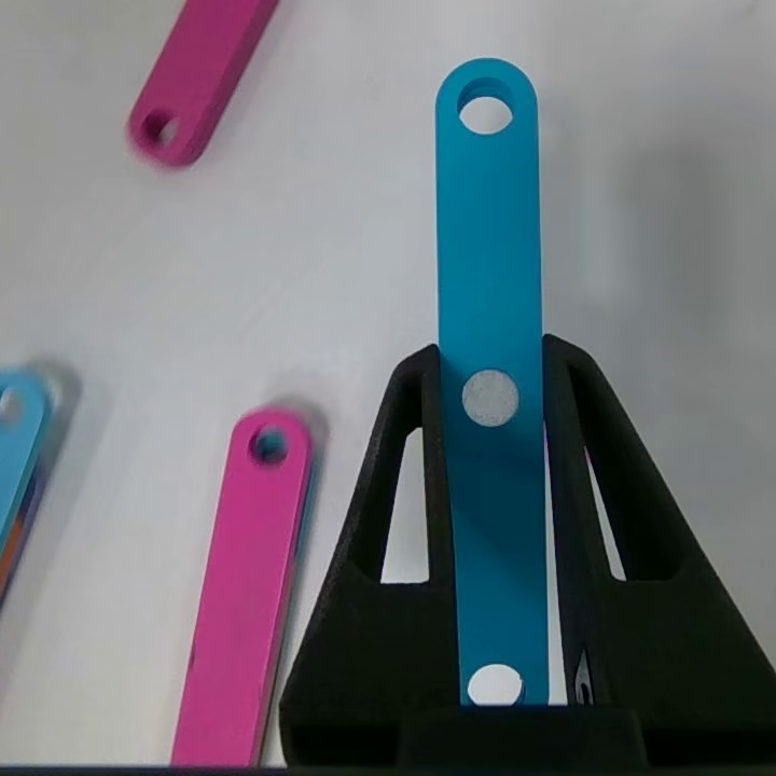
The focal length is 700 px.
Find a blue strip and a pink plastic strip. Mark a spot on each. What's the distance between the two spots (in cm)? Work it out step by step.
Blue strip: pixel (486, 163), depth ≈ 12.7 cm
Pink plastic strip: pixel (237, 639), depth ≈ 16.5 cm
Difference across the image ≈ 11.4 cm
Depth difference = 16.5 - 12.7 = 3.8 cm
Total distance = sqrt(difference across the image^2 + depth difference^2) = sqrt(11.4^2 + 3.8^2) = 12.0 cm
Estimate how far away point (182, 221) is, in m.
0.181
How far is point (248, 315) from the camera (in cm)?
17.8
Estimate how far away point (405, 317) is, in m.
0.173
